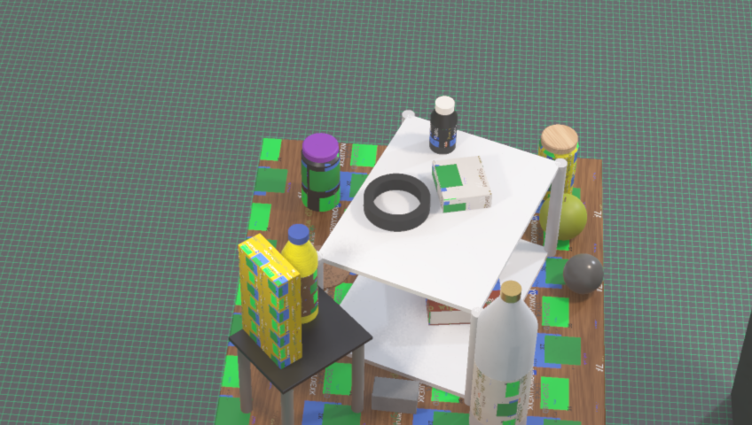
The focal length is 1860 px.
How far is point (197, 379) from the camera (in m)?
3.736
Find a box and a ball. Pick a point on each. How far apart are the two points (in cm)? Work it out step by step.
Box: at (461, 184), depth ≈ 288.7 cm
Ball: at (583, 274), depth ≈ 300.8 cm
Offset in the image plane ≈ 24.7 cm
Depth offset = 300.8 - 288.7 = 12.1 cm
Total distance = sqrt(offset in the image plane^2 + depth offset^2) = sqrt(24.7^2 + 12.1^2) = 27.5 cm
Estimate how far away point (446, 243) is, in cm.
284.0
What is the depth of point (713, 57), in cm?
444.3
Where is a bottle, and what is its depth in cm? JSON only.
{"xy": [443, 127], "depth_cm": 293.2}
